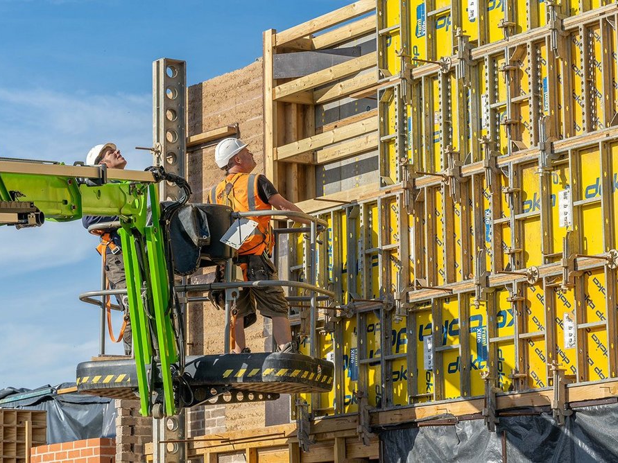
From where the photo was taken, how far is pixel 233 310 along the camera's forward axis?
1474 cm

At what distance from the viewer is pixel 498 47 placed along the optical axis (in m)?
14.9

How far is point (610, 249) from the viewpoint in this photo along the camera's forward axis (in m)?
13.5

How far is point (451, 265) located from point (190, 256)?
3472 millimetres

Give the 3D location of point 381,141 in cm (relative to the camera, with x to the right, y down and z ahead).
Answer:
(94, -117, 1630)

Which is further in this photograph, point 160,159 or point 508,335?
point 160,159

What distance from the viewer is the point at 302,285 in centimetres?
1375

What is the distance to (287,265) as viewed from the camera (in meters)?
17.2

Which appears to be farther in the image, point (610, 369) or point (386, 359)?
point (386, 359)

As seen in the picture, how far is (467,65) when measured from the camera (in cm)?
1528

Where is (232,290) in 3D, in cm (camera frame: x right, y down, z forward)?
(-84, 64, 1372)

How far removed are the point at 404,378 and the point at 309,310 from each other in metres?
1.73

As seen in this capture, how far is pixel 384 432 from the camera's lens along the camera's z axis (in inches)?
621

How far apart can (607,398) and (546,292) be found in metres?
1.45

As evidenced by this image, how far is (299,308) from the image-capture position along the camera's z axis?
54.4ft

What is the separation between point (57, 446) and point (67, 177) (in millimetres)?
7360

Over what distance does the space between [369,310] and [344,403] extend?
4.25 feet

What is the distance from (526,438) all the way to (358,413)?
2.63m

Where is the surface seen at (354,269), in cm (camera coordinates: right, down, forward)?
(59, 50, 1645)

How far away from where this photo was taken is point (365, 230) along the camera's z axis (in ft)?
53.8
